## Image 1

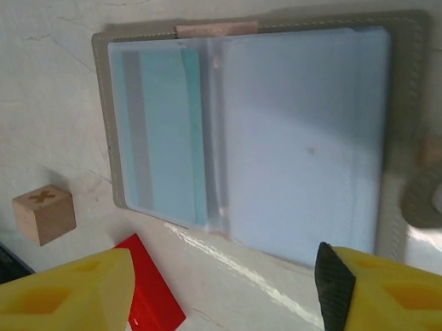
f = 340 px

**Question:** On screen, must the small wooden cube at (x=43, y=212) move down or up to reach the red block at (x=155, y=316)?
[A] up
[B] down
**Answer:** [B] down

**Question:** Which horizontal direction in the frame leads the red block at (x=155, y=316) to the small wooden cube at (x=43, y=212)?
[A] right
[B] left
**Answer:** [B] left

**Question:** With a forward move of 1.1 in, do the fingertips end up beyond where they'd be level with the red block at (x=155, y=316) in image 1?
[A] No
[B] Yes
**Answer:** [A] No

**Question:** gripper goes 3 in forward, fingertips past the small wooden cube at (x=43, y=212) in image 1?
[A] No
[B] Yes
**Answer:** [A] No

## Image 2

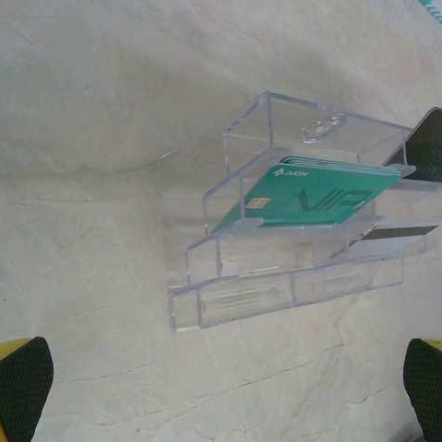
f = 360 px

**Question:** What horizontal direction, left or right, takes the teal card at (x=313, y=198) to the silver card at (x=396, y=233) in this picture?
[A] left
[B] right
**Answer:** [B] right

